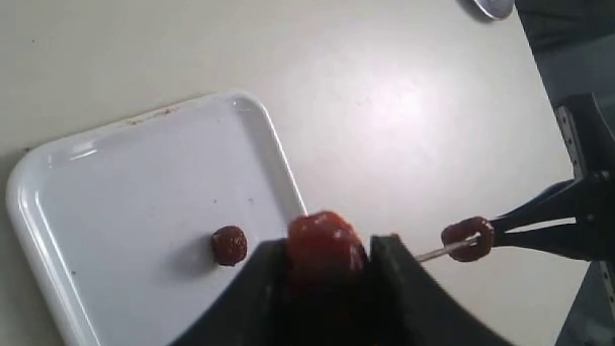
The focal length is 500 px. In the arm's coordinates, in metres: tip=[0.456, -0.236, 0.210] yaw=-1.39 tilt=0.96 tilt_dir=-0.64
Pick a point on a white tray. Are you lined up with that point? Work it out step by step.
White tray: at (121, 176)
Spot straight below the gripper: (20, 265)
Gap right in the image ≈ 0.050 m
Gap up in the image ≈ 0.055 m
Image right, in the arm's axes = (cos(yaw), sin(yaw)) = (cos(-1.39), sin(-1.39)) = (0.180, -0.984)
Image up, in the arm's axes = (-sin(yaw), cos(yaw)) = (0.984, 0.180)
Move = gap right · image right + gap up · image up = 0.050 · (0.180, -0.984) + 0.055 · (0.984, 0.180) = (0.063, -0.039) m
Goal = tip + move = (0.456, -0.236) + (0.063, -0.039) = (0.519, -0.275) m
Length of the move = √(0.063² + (-0.039)²) = 0.074 m
Lined up (within 0.02 m)? 0.074 ≥ 0.02, so no
